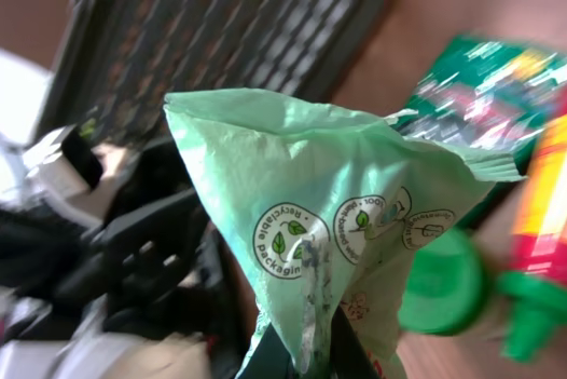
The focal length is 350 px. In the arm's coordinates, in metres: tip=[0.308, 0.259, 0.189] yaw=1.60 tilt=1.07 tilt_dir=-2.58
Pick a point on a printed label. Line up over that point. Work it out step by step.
Printed label: at (289, 226)
Spot straight below the gripper: (368, 327)
Error right in the picture: about 0.016 m (measured parallel to the ground, though from here the point appears left of the landing spot)
Error up in the picture: about 0.018 m
Picture right, in the arm's axes = (cos(yaw), sin(yaw)) = (cos(1.60), sin(1.60)) = (-0.029, 1.000)
Picture up, in the arm's axes = (-sin(yaw), cos(yaw)) = (-1.000, -0.029)
Move = error right * picture right + error up * picture up = 0.016 * (-0.029, 1.000) + 0.018 * (-1.000, -0.029) = (-0.018, 0.015) m
Goal = tip + move = (0.308, 0.259) + (-0.018, 0.015) = (0.290, 0.274) m
Distance to move = sqrt((-0.018)^2 + 0.015^2) = 0.023 m
Lined up to begin with (within 0.02 m)? 0.023 >= 0.02, so no
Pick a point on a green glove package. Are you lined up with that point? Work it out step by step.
Green glove package: at (330, 194)
Spot straight below the gripper: (368, 327)
Error right in the picture: about 0.022 m (measured parallel to the ground, though from here the point appears left of the landing spot)
Error up in the picture: about 0.025 m
Picture right, in the arm's axes = (cos(yaw), sin(yaw)) = (cos(1.60), sin(1.60)) = (-0.029, 1.000)
Picture up, in the arm's axes = (-sin(yaw), cos(yaw)) = (-1.000, -0.029)
Move = error right * picture right + error up * picture up = 0.022 * (-0.029, 1.000) + 0.025 * (-1.000, -0.029) = (-0.026, 0.021) m
Goal = tip + move = (0.308, 0.259) + (-0.026, 0.021) = (0.282, 0.280) m
Distance to move = sqrt((-0.026)^2 + 0.021^2) = 0.033 m
Lined up (within 0.02 m)? 0.033 >= 0.02, so no
